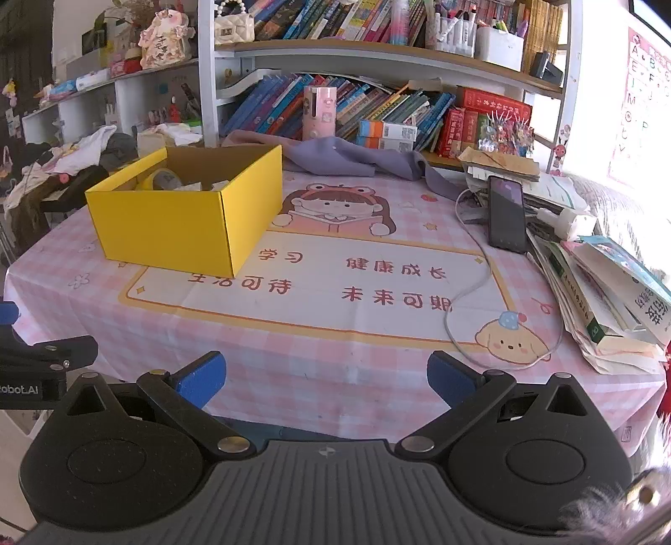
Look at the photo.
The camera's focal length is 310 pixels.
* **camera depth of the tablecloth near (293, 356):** 29.0 cm
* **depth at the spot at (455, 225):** 51.9 cm
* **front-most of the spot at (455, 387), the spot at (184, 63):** the spot at (455, 387)
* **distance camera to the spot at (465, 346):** 30.2 cm
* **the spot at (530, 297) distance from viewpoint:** 36.7 cm
